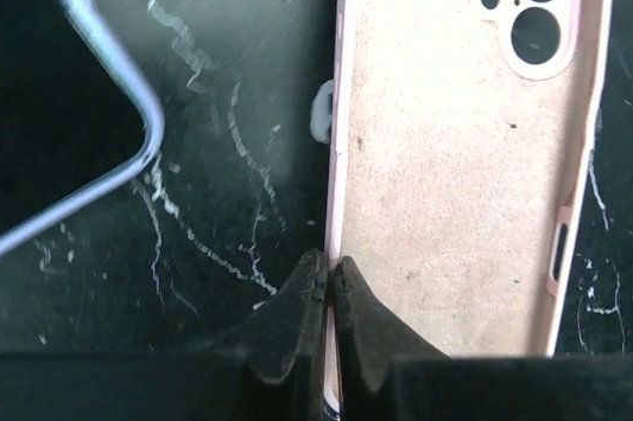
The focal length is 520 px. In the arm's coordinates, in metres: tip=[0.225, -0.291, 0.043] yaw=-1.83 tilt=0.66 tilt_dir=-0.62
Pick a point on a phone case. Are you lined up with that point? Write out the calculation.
Phone case: at (455, 141)
Spot straight below the gripper: (310, 240)
Gap right in the image ~ 0.050 m
Gap up in the image ~ 0.032 m
Image right, in the arm's axes = (cos(yaw), sin(yaw)) = (cos(-1.83), sin(-1.83)) = (-0.256, -0.967)
Image up, in the arm's axes = (-sin(yaw), cos(yaw)) = (0.967, -0.256)
Move = gap right * image right + gap up * image up = 0.050 * (-0.256, -0.967) + 0.032 * (0.967, -0.256) = (0.018, -0.057) m
New position = tip + move = (0.225, -0.291) + (0.018, -0.057) = (0.243, -0.348) m
Distance to move = sqrt(0.018**2 + (-0.057)**2) = 0.060 m
Lined up (within 0.02 m)? 0.060 >= 0.02, so no
